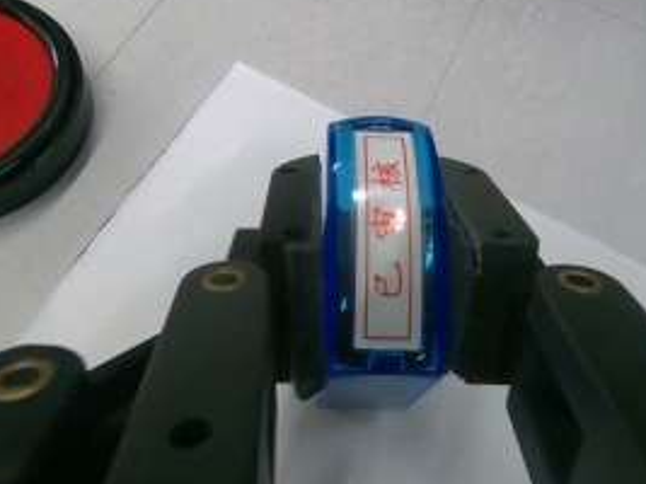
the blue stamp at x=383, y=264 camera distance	9.4 cm
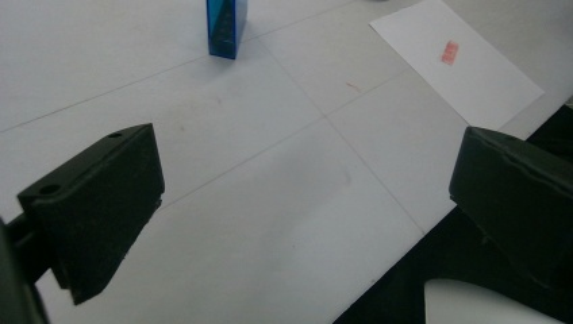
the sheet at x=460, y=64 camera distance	27.6 cm
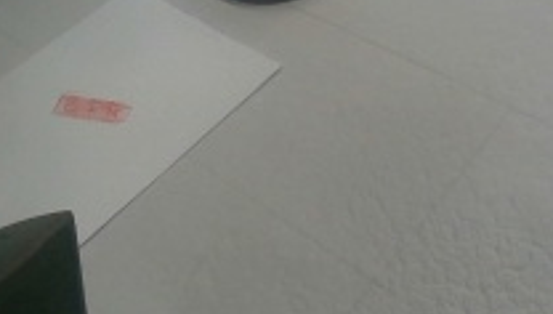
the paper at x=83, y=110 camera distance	25.9 cm
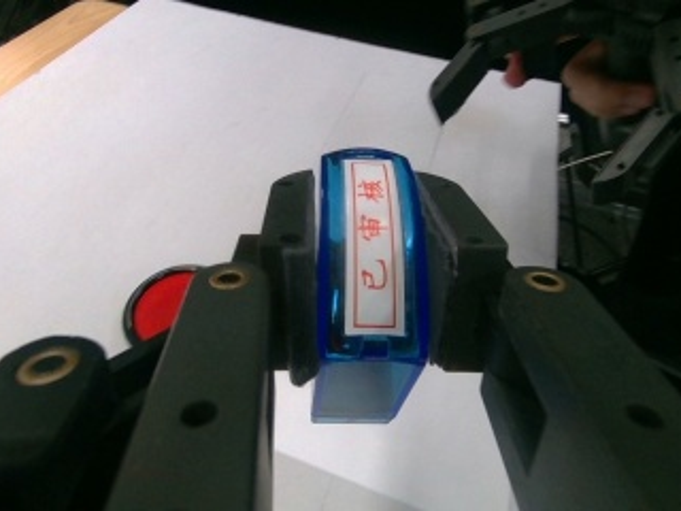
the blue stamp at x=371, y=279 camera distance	9.7 cm
